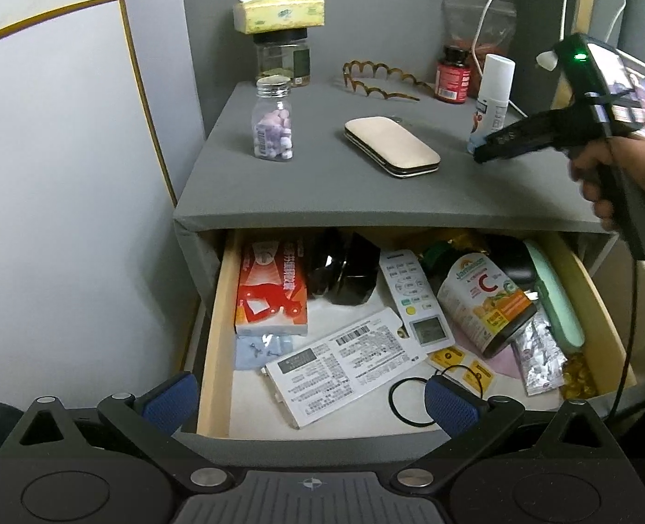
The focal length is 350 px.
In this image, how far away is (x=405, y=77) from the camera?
25.40 inches

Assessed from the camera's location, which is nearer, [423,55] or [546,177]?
[546,177]

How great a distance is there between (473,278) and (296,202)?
0.697 feet

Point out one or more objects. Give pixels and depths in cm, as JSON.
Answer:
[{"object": "white remote", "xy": [416, 295], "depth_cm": 40.3}, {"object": "brown hair comb", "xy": [399, 96], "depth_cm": 57.2}, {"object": "red box", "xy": [272, 286], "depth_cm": 40.7}, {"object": "mint case", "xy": [555, 300], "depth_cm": 40.5}, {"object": "printed white box", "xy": [342, 364], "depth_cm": 35.1}, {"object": "open wooden drawer", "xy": [216, 337], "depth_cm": 34.1}]

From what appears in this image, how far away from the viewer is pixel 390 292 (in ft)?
1.34

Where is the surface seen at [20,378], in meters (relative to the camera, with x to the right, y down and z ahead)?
(-0.296, 0.101, 0.238)

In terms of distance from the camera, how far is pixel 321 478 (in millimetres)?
58

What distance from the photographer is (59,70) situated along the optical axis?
0.900ft

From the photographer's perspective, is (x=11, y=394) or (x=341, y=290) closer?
(x=11, y=394)

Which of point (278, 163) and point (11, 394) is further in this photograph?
point (278, 163)

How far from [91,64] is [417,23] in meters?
0.58

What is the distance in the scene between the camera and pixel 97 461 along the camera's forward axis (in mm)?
54

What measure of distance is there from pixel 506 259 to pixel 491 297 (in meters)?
0.10

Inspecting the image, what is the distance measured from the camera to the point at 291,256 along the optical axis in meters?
0.44

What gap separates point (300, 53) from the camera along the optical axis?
56.7 cm

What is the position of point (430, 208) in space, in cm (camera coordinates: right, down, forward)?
(10.5, -5.4, 33.2)

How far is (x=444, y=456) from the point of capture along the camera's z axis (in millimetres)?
65

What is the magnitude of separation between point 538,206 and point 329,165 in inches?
9.68
